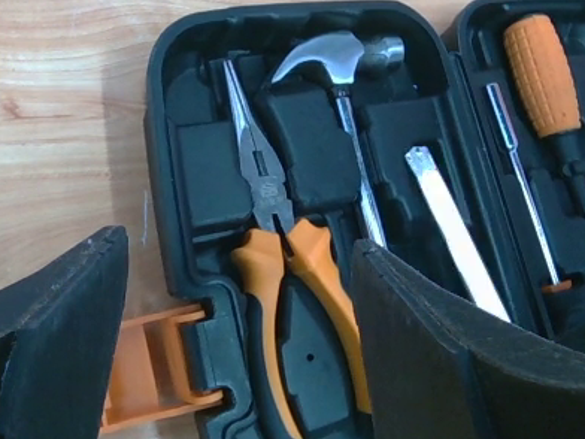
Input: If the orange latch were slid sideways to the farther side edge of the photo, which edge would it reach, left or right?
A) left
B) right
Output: B)
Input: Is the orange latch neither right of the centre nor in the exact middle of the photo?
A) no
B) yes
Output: B)
